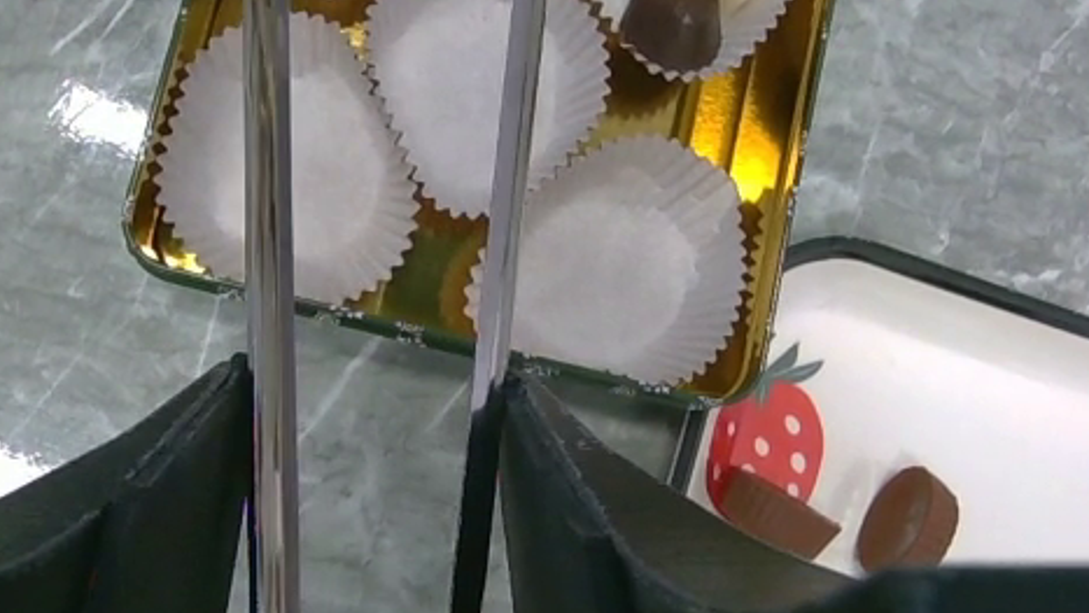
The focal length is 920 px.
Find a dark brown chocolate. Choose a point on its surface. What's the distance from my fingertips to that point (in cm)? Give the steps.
Where the fingertips would meet: pixel (375, 387), depth ≈ 14.9 cm
Dark brown chocolate: pixel (672, 22), depth ≈ 26.9 cm
Forward = object depth - fingertip depth = 26.9 - 14.9 = 12.0 cm
Right of the fingertips ≈ 8.3 cm
Down from the fingertips ≈ -9.3 cm
Total distance = √(forward² + right² + down²) = √(12.0² + 8.3² + (-9.3)²) = 17.3 cm
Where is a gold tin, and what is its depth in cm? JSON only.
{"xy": [745, 120], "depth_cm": 26.5}
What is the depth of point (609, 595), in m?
0.07
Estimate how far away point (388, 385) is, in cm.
28.1
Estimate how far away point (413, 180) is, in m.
0.26
